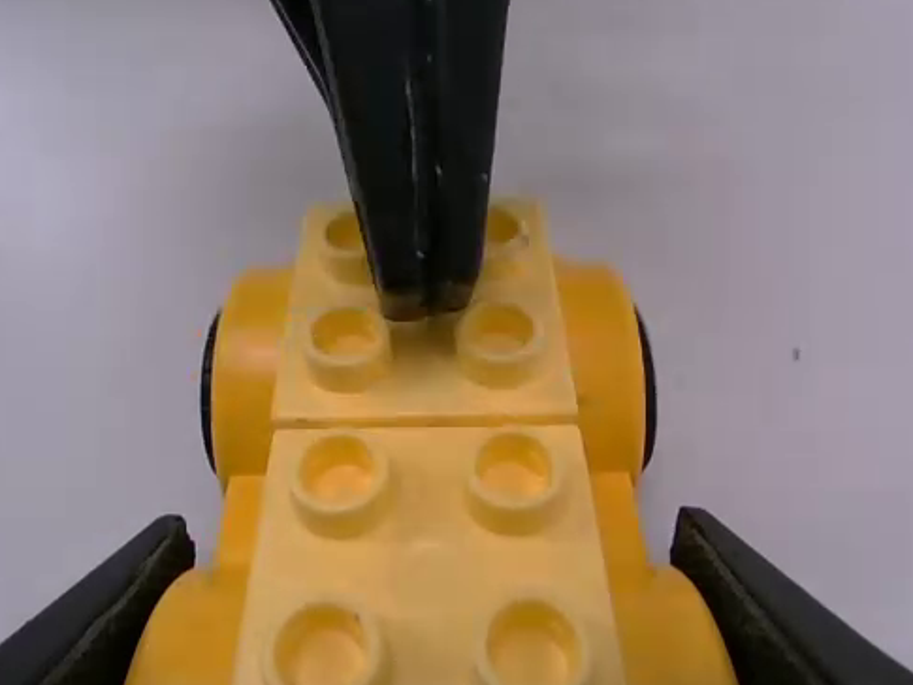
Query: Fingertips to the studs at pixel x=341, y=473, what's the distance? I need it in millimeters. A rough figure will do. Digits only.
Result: 27
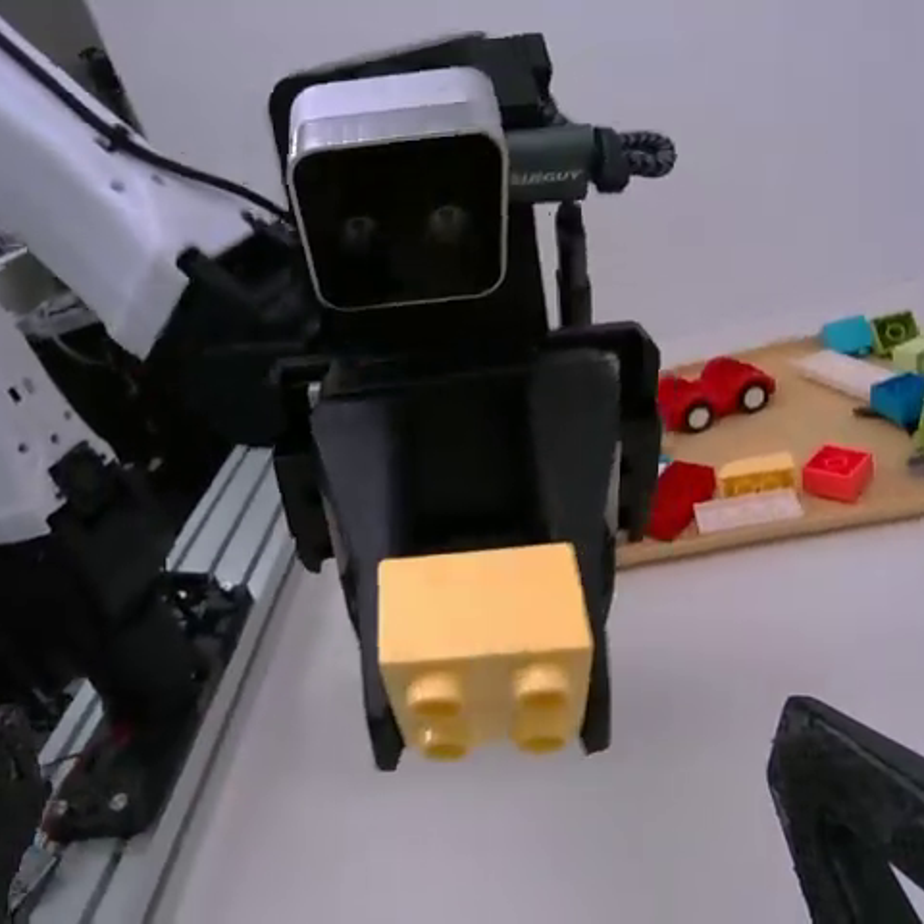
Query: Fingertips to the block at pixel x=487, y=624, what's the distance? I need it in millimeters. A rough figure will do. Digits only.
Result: 26
